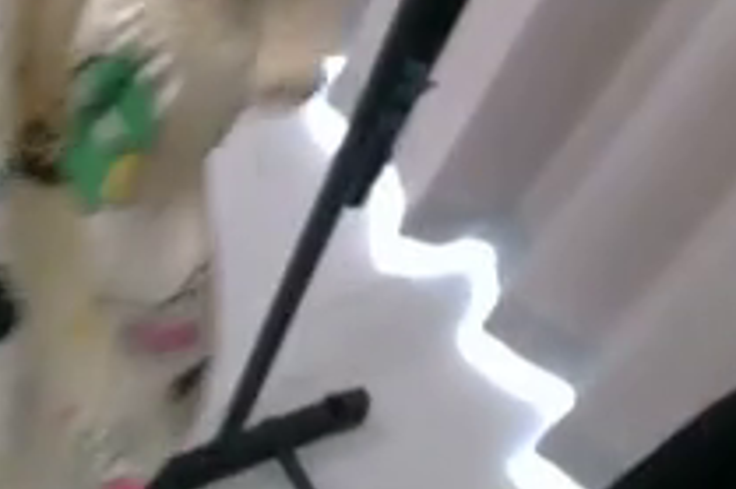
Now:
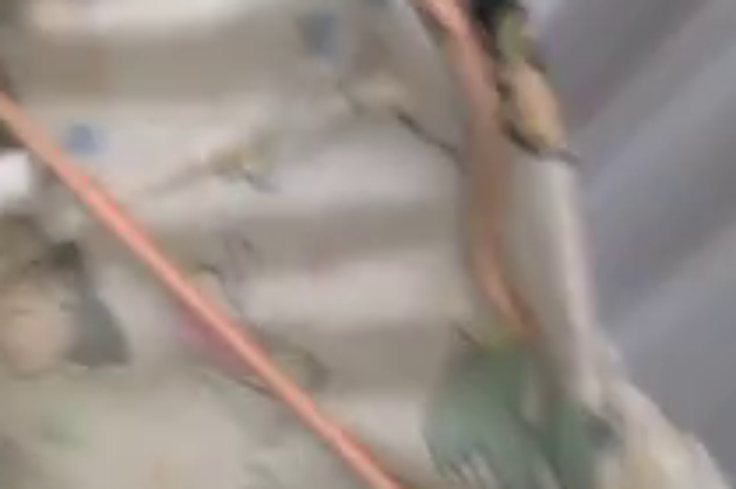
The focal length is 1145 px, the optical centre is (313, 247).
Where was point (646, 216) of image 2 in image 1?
[622, 225]
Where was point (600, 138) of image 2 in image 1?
[567, 159]
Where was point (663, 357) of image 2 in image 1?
[660, 354]
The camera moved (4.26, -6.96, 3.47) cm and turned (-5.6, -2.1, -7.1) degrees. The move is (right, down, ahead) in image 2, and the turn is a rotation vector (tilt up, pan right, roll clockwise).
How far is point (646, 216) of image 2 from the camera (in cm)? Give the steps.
In image 1: (622, 225)
Lens distortion: small
Without the rotation = (622, 225) rotated by (5.6, 2.1, 7.1) degrees = (676, 154)
Parallax in y = 154 − 216 = -62 px
Pixels from centre = 154 − 247 = -93 px
Depth = (focal length × move down − pixels from centre × move ahead) ÷ parallax = (1145 × (-6.96) − (-93) × 3.47) ÷ (-62) = (-7969.2 − (-322.71)) ÷ (-62) = -7646.49 ÷ (-62) = 123.3 cm
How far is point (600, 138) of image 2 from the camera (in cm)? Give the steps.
In image 1: (567, 159)
Lens distortion: small
Without the rotation = (567, 159) rotated by (5.6, 2.1, 7.1) degrees = (631, 80)
Parallax in y = 80 − 138 = -58 px
Pixels from centre = 80 − 247 = -167 px
Depth = (focal length × move down − pixels from centre × move ahead) ÷ parallax = (1145 × (-6.96) − (-167) × 3.47) ÷ (-58) = (-7969.2 − (-579.49)) ÷ (-58) = -7389.71 ÷ (-58) = 127.4 cm
